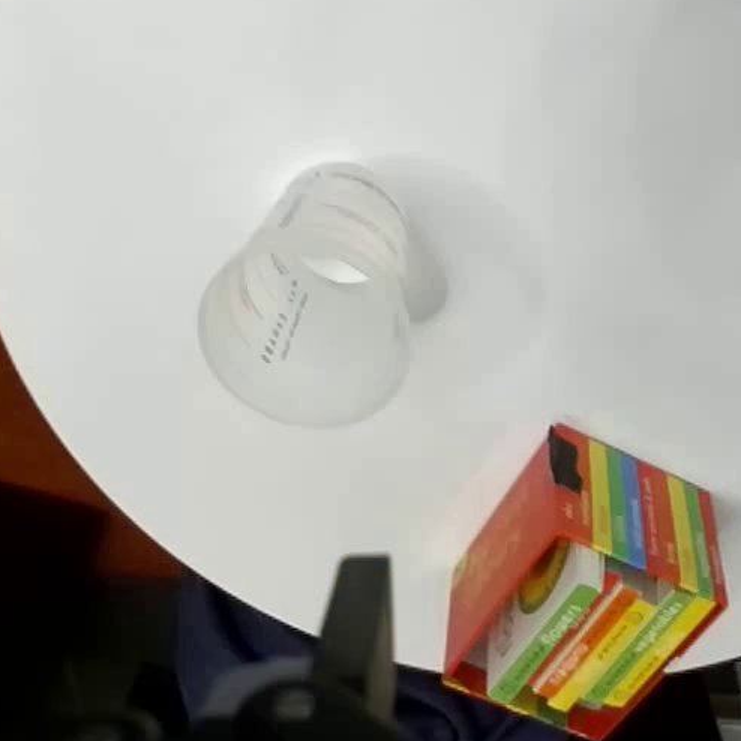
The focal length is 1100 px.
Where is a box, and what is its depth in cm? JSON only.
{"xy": [585, 587], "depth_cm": 55.4}
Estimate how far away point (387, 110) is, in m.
0.53
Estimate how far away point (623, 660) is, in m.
0.63
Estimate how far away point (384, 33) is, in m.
0.51
